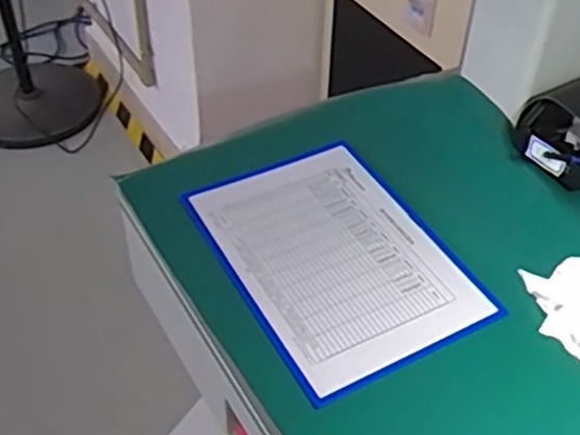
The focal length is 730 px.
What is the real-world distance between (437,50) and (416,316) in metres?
0.762

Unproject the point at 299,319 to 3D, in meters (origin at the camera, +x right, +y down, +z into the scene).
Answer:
(0.009, 0.098, 0.708)

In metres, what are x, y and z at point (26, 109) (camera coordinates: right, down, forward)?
(-0.725, -0.298, 2.037)

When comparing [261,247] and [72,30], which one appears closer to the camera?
[261,247]

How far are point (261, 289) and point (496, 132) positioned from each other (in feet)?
1.191

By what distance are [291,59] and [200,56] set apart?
197mm

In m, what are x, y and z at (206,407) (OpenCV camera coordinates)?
(-0.138, 0.313, 1.213)

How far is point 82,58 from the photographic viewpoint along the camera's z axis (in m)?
2.207

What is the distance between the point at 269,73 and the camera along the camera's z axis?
1.606 metres

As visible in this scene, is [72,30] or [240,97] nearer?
[240,97]

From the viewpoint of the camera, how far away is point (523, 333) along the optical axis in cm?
70.8

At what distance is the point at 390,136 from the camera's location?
91.3 centimetres

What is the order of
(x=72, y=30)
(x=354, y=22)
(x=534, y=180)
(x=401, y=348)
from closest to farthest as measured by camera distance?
(x=401, y=348) < (x=534, y=180) < (x=354, y=22) < (x=72, y=30)

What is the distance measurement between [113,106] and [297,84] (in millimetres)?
614

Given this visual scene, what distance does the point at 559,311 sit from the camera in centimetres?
71.4

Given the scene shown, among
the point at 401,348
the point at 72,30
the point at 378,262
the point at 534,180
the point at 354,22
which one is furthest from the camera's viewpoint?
the point at 72,30

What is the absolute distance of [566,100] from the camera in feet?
2.824

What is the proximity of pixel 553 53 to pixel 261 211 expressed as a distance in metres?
0.386

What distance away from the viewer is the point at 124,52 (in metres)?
1.896

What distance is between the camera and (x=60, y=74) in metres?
2.142

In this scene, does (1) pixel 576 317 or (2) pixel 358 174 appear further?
(2) pixel 358 174

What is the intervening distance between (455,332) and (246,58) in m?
1.028

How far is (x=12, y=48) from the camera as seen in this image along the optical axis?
2.139 metres
